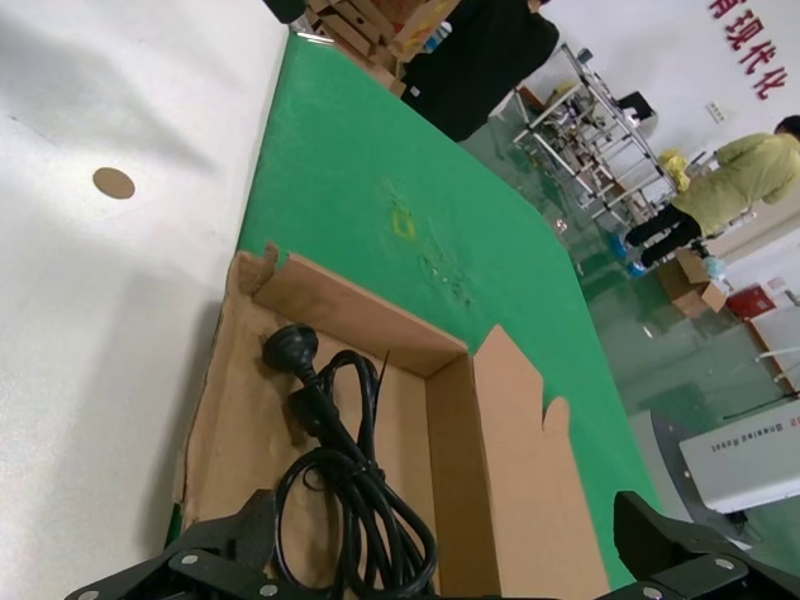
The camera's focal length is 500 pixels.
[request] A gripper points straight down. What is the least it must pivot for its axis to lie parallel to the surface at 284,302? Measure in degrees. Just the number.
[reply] 4
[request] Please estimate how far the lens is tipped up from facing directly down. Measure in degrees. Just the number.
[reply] 55
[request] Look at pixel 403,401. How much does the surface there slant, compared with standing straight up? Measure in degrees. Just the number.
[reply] 88
